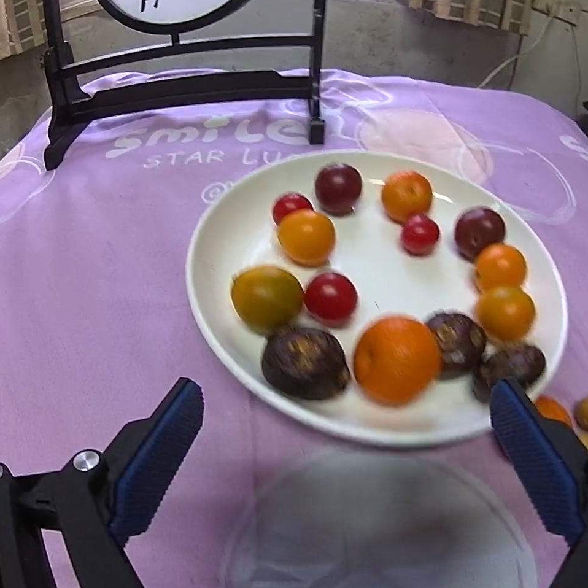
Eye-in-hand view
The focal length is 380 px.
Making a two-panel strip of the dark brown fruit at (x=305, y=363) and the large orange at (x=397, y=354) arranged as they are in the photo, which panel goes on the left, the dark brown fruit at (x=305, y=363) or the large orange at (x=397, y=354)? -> the dark brown fruit
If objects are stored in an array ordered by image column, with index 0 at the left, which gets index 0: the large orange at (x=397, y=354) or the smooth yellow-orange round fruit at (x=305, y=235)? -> the smooth yellow-orange round fruit
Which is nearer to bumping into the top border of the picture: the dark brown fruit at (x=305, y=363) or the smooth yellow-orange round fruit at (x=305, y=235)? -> the smooth yellow-orange round fruit
